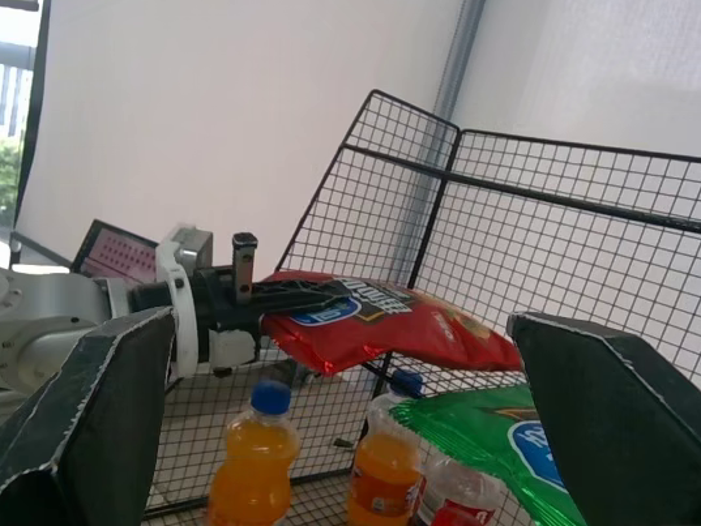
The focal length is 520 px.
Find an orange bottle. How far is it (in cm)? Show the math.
Pixel: (387, 460)
Edge pixels: (357, 449), (421, 462)
Size in pixels = sqrt((421 - 357)**2 + (462 - 449)**2) = 65 px
Physical size ~ 5.5 cm
Depth = focal length * physical size / size in pixels = 520 * 5.5 / 65 = 44.0 cm
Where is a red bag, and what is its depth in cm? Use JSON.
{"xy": [384, 319], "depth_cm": 31.8}
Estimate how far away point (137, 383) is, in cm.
8.0
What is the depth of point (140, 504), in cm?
7.8
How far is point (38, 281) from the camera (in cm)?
26.3
